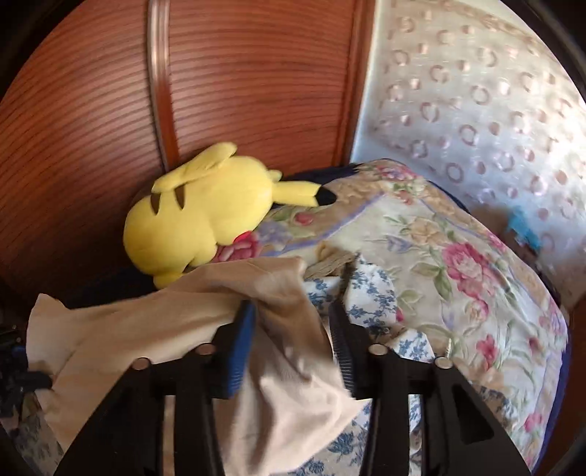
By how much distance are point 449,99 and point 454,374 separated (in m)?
1.691

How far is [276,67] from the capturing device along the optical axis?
0.460 metres

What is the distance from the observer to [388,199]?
2.497 ft

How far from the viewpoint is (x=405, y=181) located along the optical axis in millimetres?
853

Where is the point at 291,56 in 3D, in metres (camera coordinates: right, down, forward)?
(0.001, -0.536, 0.458)

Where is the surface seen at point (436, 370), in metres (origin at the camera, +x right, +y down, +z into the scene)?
(0.055, 0.046, 0.065)

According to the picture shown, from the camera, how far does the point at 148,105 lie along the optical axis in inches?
13.38

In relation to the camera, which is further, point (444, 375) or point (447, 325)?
point (447, 325)

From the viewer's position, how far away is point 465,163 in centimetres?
111.5

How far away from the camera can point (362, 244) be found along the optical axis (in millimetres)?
600

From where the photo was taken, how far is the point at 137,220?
366 millimetres

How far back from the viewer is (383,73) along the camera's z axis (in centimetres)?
120.4

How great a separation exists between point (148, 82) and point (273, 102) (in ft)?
1.129

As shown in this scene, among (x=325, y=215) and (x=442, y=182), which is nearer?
(x=325, y=215)

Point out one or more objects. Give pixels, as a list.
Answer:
- wood headboard (92,128)

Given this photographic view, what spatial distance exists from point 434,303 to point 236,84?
755mm

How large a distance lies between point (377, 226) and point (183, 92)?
645 mm

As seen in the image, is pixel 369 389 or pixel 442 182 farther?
pixel 442 182
